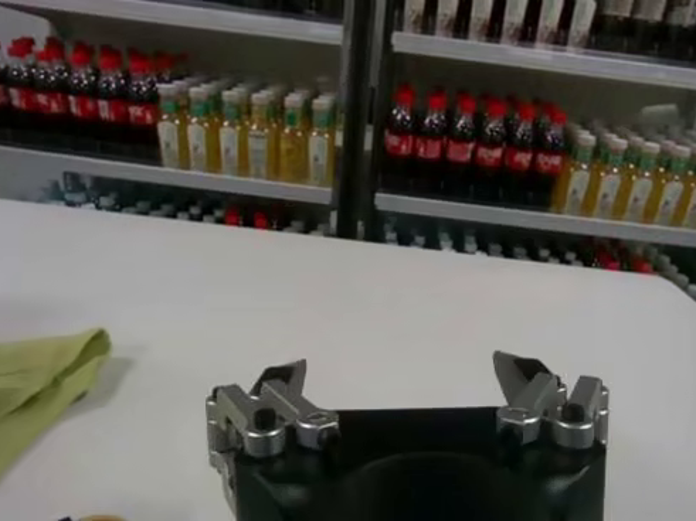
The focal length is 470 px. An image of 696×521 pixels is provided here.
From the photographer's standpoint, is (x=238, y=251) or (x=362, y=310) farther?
(x=238, y=251)

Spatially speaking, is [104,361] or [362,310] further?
[362,310]

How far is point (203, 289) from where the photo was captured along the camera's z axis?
497mm

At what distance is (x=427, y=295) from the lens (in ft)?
1.711

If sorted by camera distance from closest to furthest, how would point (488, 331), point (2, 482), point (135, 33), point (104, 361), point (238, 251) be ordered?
1. point (2, 482)
2. point (104, 361)
3. point (488, 331)
4. point (238, 251)
5. point (135, 33)

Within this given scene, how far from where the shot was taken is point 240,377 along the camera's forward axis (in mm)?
376

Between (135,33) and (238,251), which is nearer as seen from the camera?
(238,251)

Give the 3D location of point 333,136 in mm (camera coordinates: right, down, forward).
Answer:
(-31, -295, 1133)

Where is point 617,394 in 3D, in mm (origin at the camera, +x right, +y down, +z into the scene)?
(232, 115, 381)

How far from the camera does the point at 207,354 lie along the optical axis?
0.401 metres

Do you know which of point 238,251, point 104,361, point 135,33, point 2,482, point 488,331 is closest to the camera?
point 2,482

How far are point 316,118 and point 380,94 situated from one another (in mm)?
173

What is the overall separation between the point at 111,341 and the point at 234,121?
2.721 feet

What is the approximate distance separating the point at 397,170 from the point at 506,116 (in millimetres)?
283

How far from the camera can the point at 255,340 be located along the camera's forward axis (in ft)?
1.384

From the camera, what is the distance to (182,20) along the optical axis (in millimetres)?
1057

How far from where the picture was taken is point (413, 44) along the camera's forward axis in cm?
99.5

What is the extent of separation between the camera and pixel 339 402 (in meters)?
0.356

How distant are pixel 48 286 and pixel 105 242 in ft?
0.365

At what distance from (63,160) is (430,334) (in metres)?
1.106

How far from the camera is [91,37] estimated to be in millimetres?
1418

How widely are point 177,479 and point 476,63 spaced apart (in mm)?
1228

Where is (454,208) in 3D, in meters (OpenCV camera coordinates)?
(0.253, -0.122, 1.097)
